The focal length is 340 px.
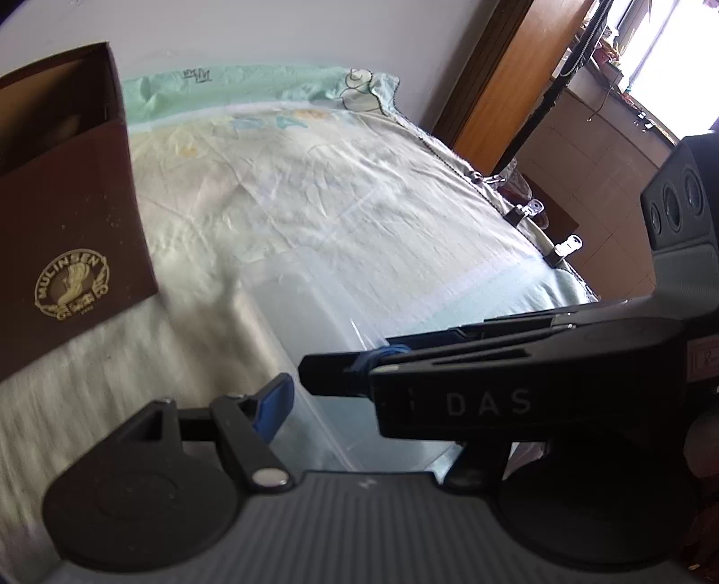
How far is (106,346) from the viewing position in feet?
0.458

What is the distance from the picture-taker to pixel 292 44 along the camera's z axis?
318 millimetres

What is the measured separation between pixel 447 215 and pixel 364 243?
114mm

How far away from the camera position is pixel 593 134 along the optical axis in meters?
1.304

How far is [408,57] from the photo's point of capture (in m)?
0.443

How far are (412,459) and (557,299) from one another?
0.232m

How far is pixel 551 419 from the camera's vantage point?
6.2cm

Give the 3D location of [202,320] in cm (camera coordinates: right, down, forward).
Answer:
(-9.6, 1.2, 17.3)

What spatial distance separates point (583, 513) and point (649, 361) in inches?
1.27

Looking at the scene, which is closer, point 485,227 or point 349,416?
point 349,416

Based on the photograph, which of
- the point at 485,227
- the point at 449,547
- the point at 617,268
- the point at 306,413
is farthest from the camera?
the point at 617,268

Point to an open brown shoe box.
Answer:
[72, 252]

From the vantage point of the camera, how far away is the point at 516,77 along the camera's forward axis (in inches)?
21.67

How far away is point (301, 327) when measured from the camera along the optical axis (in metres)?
0.195

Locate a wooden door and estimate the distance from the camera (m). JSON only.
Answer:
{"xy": [494, 90], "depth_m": 0.553}

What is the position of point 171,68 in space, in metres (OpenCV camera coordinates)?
(-0.214, -0.248, 0.245)

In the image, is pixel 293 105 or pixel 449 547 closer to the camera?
pixel 449 547

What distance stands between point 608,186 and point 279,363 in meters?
1.896

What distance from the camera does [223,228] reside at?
0.216 m
